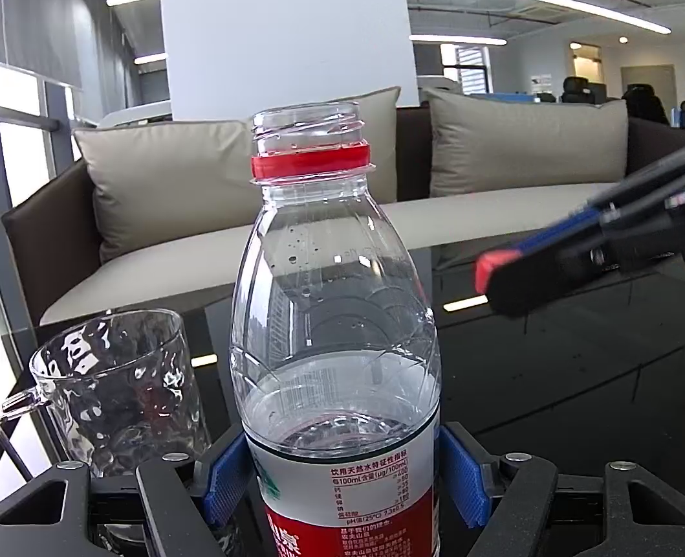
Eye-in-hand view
depth of the spot at pixel (272, 50): 5ft
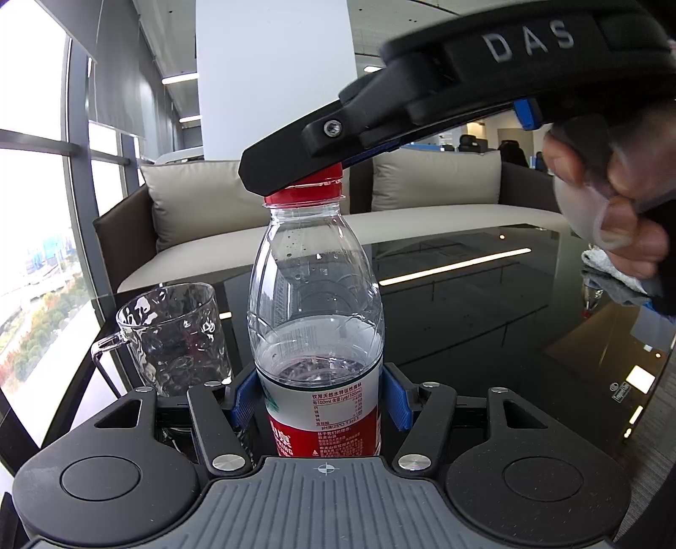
depth of the spot at pixel (322, 33): 5ft
